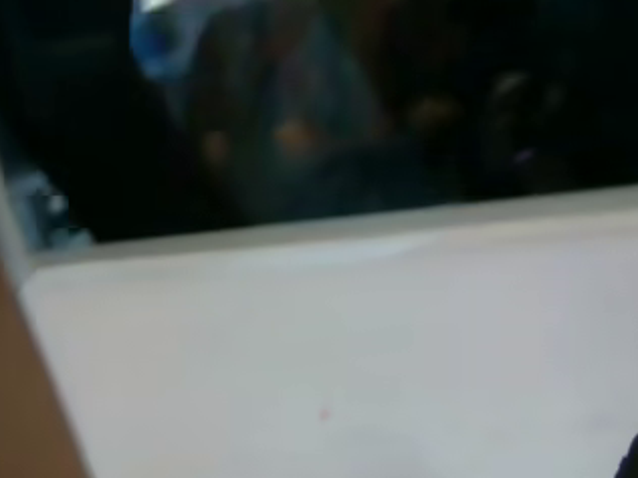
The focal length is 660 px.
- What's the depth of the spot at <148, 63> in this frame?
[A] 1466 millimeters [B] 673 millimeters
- B
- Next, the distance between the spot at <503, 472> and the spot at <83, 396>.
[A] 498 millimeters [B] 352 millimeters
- A
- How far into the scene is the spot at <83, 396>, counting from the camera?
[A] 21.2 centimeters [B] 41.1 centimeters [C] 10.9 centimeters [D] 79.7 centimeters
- D
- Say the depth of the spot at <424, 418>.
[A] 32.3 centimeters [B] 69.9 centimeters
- B
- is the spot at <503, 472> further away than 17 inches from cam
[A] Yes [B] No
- A
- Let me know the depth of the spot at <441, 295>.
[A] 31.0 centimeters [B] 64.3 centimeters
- B
